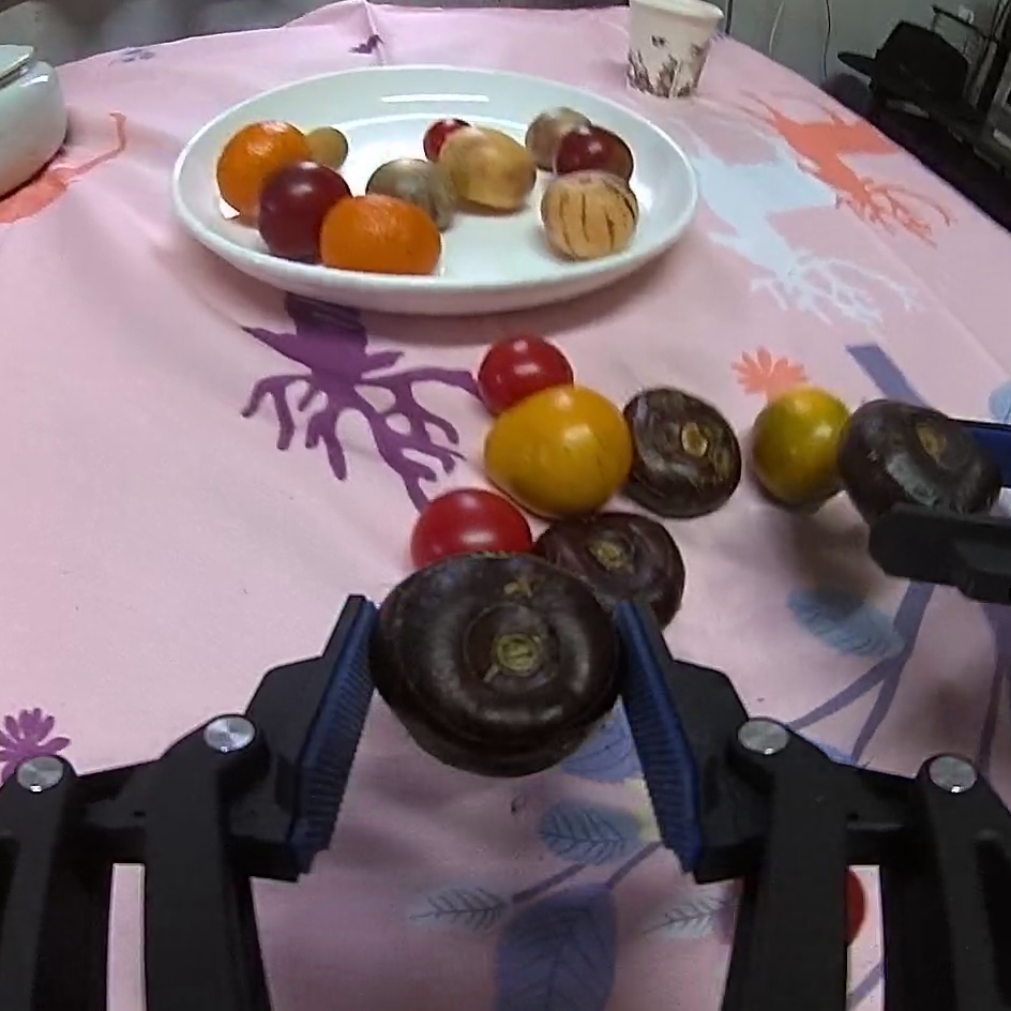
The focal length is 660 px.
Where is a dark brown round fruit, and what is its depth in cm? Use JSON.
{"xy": [502, 674], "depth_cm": 9.9}
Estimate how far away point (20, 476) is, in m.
0.184
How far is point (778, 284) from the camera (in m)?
0.298
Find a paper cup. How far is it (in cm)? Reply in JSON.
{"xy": [672, 44], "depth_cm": 39.7}
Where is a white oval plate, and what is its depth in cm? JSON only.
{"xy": [498, 249], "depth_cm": 28.1}
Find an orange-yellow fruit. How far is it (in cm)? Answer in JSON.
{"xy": [559, 449], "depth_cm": 17.8}
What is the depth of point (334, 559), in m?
0.182
